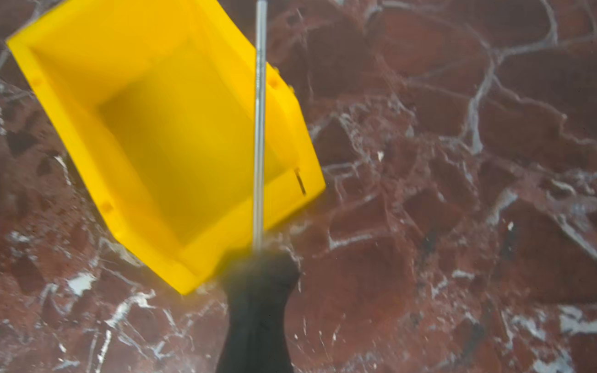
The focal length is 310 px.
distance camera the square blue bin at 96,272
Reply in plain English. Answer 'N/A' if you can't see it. N/A
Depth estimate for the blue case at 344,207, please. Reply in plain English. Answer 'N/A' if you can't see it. N/A
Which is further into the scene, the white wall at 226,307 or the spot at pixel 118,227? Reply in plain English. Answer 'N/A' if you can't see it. N/A
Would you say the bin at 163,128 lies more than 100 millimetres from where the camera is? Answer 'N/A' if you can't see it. yes
